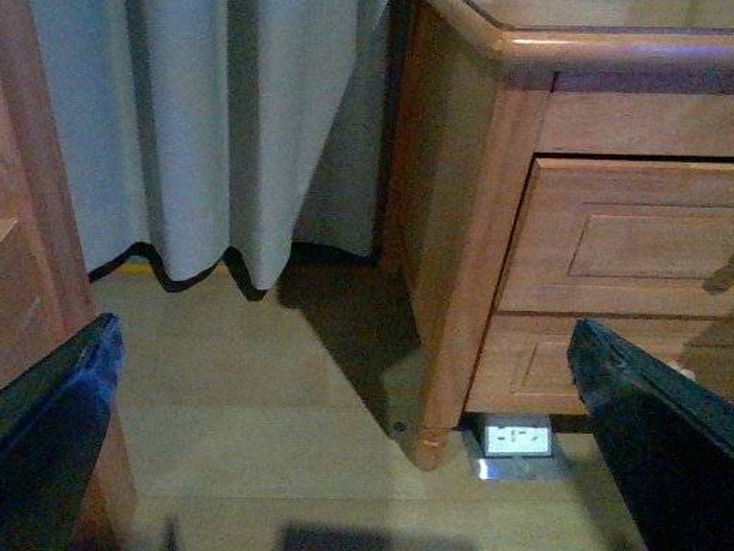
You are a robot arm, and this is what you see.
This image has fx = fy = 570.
the drawer at (634, 239) approach depth from the fingertips	30.0cm
the drawer at (634, 239) left-right relation to gripper	Right
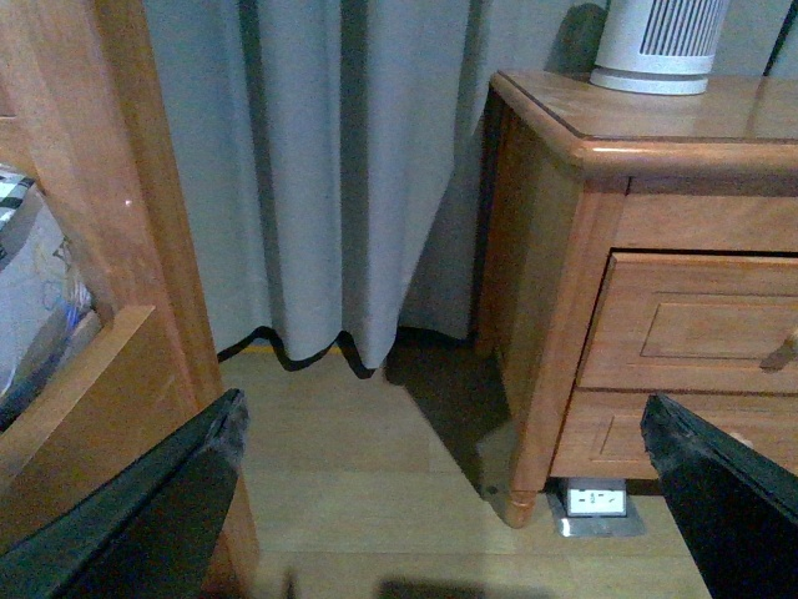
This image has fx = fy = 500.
the drawer at (688, 323) approach depth from the fingertips	29.6cm
the drawer at (688, 323) left-right relation to gripper	Right
